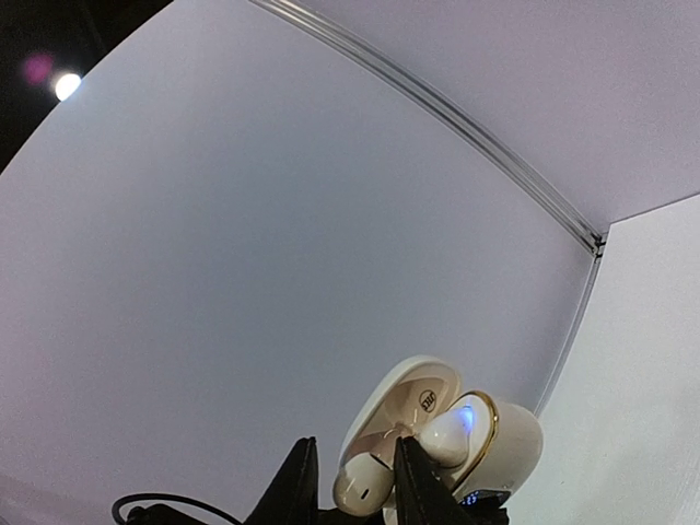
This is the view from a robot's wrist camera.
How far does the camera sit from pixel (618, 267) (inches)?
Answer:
20.3 inches
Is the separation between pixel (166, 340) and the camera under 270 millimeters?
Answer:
No
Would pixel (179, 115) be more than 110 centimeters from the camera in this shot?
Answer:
No
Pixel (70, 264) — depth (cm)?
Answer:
42.5 centimeters
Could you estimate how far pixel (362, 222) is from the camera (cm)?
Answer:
54.7 centimeters
